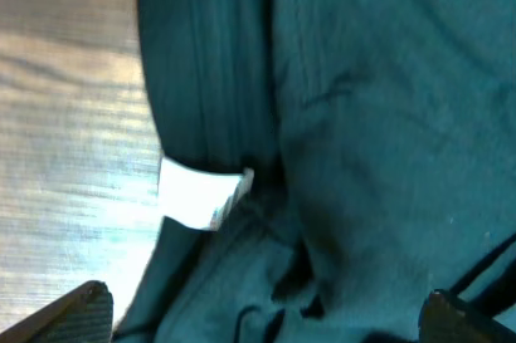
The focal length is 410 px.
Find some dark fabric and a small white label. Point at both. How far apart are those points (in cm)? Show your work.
Dark fabric: pixel (423, 72), depth ~ 14.2 cm
Small white label: pixel (199, 195), depth ~ 15.8 cm
Gap across the image ~ 9.2 cm
Depth gap = 15.8 - 14.2 = 1.6 cm
Distance = sqrt(gap across the image**2 + depth gap**2) = sqrt(9.2**2 + 1.6**2) = 9.3 cm
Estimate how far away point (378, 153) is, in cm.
14.9
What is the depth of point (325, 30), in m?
0.135
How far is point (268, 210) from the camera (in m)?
0.160
